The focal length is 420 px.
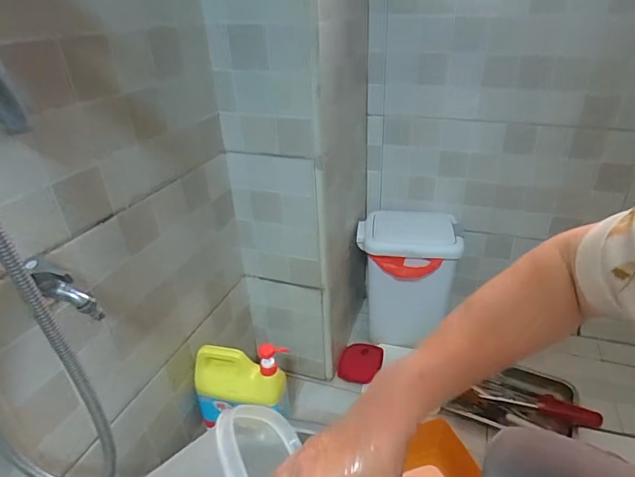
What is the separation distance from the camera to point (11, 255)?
0.390 meters

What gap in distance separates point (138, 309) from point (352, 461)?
49.2 centimetres

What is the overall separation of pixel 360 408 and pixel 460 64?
35.74 inches

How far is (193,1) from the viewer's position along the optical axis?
71.6 centimetres

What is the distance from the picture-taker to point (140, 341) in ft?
2.319

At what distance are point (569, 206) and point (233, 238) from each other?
0.840m

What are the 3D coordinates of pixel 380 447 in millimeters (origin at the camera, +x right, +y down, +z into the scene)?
(47, 153, 303)

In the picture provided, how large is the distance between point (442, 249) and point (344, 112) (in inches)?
16.13

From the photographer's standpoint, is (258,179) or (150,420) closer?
(150,420)

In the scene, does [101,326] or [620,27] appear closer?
[101,326]

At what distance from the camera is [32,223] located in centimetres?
52.6

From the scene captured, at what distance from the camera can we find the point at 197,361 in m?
0.845

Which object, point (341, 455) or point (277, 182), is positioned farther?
point (277, 182)

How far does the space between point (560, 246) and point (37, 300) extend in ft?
1.554

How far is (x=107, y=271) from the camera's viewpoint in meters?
0.620

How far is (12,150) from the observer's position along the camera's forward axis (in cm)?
48.4

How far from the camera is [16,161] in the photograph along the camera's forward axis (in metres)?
0.490

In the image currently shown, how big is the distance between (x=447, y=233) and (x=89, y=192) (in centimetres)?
85.1

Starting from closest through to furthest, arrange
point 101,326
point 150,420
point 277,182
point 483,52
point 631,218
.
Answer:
1. point 631,218
2. point 101,326
3. point 150,420
4. point 277,182
5. point 483,52

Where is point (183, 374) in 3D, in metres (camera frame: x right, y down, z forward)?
(-0.257, 0.264, 0.829)

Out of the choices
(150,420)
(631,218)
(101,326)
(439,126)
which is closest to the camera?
(631,218)

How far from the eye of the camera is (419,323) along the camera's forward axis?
3.793ft

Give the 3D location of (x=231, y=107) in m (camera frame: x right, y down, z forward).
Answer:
(-0.165, -0.253, 0.838)
